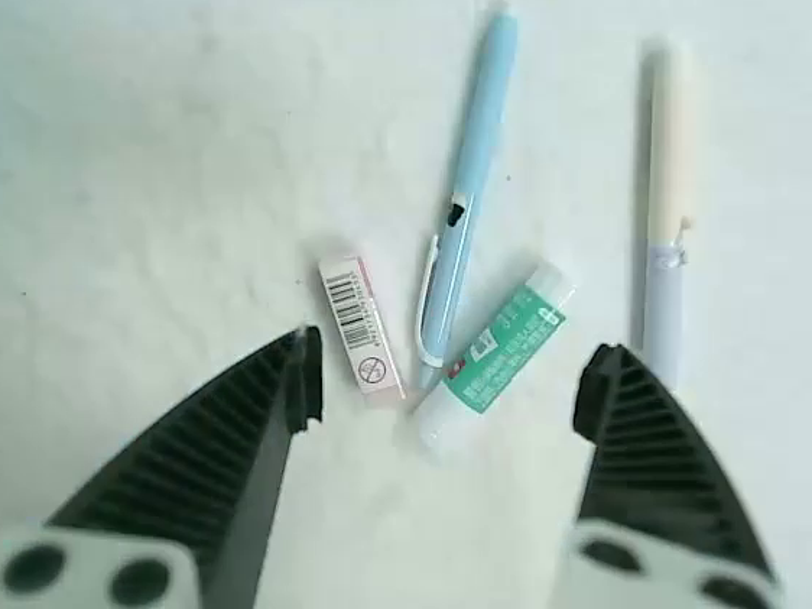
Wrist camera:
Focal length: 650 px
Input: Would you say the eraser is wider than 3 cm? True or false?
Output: False
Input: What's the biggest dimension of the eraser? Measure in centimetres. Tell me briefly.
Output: 6 cm, roughly.
